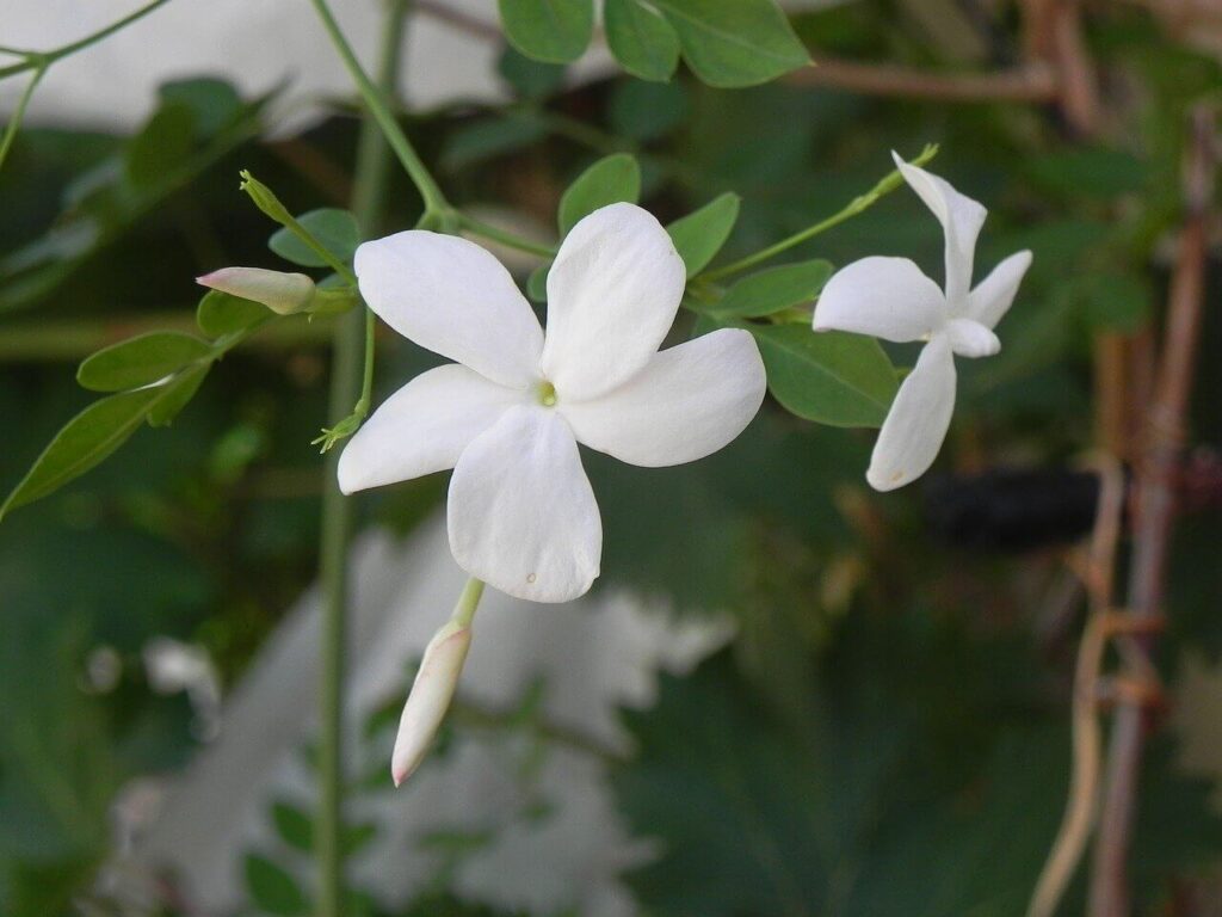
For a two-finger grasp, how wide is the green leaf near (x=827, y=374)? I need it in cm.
0.9 cm
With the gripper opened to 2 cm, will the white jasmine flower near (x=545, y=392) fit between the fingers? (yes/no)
no
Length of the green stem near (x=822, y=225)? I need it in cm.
2.5 cm
